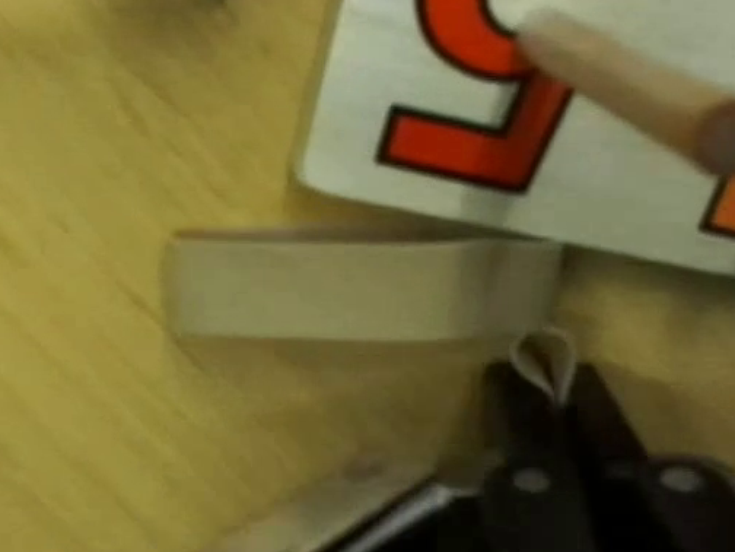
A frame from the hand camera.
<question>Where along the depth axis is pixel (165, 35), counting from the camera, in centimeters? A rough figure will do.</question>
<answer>around 14 centimeters</answer>
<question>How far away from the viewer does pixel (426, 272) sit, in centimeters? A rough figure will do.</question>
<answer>around 15 centimeters</answer>
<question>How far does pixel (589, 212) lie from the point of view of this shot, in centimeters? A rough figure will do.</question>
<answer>around 15 centimeters</answer>
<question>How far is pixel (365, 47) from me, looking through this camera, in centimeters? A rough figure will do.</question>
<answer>around 14 centimeters</answer>
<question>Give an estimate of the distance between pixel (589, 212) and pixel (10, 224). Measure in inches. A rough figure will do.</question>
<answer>around 3 inches</answer>
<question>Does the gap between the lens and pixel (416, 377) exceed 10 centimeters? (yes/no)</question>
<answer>yes</answer>
